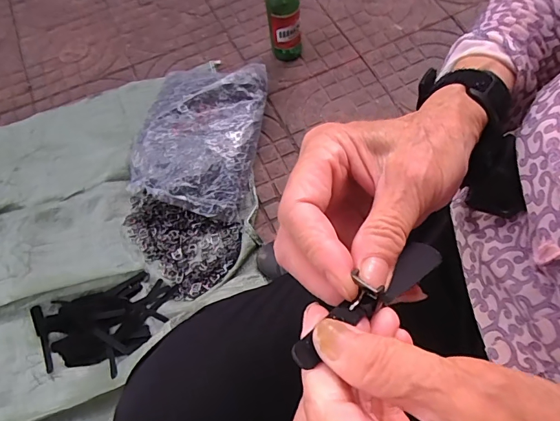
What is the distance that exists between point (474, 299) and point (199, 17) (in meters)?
1.00

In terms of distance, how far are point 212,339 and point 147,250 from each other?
0.48 metres

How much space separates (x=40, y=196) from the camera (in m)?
0.81

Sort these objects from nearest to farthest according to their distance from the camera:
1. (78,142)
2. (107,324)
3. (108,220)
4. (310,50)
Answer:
(107,324), (108,220), (78,142), (310,50)

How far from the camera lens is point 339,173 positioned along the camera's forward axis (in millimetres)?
204

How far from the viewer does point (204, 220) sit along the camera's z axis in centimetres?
77.8

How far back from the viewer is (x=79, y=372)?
656mm

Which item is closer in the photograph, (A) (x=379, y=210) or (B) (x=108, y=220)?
(A) (x=379, y=210)

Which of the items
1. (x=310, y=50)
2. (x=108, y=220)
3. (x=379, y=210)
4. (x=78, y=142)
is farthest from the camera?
(x=310, y=50)

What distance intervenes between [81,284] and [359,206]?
642 mm

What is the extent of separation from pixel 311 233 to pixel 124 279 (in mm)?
633

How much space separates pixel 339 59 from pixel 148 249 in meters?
0.60

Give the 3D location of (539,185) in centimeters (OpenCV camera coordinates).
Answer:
(14.8, -1.4, 23.4)

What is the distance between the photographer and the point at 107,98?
0.92 meters

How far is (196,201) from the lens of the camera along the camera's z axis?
2.490 ft

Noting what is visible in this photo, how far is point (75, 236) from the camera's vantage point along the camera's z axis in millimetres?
778

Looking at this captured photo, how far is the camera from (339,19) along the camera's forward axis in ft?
3.34

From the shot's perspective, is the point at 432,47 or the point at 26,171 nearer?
the point at 26,171

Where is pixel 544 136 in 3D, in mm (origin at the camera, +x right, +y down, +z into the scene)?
(151, -42, 235)

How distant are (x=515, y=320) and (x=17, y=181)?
2.877 feet

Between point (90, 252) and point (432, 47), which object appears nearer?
point (90, 252)

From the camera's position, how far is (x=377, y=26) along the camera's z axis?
999 mm

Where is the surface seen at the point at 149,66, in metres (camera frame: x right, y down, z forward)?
(-0.310, -0.343, 0.976)
